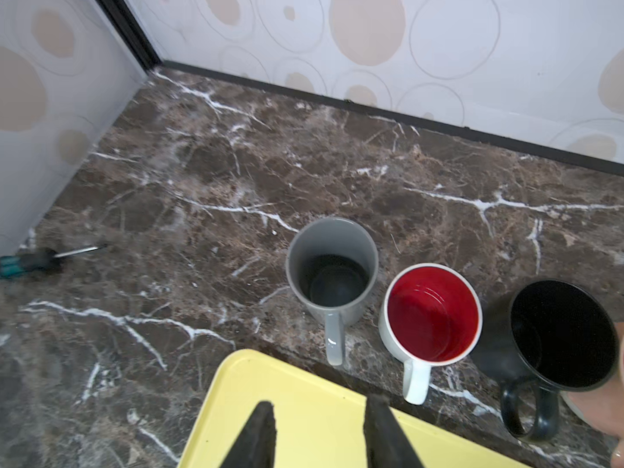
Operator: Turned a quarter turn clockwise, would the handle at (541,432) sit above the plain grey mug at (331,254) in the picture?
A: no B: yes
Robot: A: no
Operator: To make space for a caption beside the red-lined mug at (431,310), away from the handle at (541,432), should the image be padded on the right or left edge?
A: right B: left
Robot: B: left
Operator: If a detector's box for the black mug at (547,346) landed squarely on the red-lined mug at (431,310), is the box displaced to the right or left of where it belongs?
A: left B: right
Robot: A: left
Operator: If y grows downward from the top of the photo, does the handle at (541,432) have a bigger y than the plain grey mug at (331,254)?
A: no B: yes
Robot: B: yes
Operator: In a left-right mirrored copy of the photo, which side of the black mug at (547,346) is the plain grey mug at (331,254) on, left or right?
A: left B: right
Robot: B: right
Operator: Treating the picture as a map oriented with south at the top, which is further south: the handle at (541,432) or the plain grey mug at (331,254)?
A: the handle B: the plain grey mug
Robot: B: the plain grey mug
